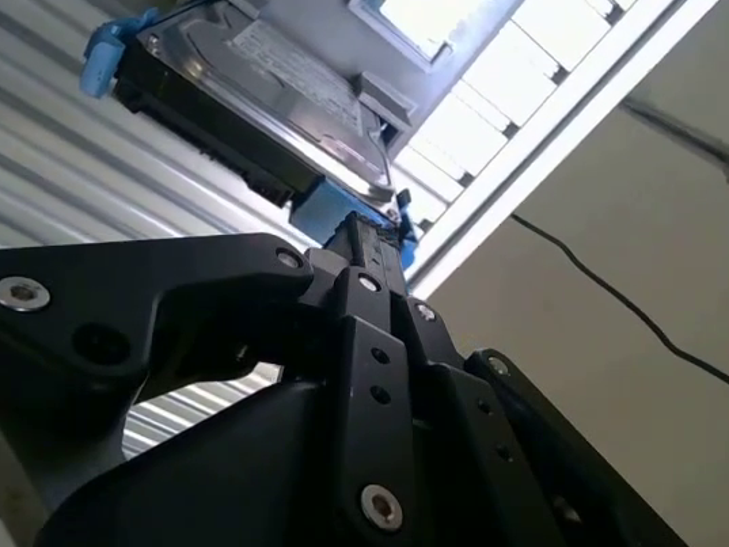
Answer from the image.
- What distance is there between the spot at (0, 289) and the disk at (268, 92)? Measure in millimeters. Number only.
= 129
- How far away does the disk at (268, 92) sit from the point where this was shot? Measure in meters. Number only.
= 0.180
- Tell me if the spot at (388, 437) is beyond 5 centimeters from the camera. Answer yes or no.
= yes
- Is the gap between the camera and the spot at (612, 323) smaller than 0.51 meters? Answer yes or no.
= no
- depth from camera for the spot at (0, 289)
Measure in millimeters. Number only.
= 69
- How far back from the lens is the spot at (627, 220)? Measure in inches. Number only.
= 40.2
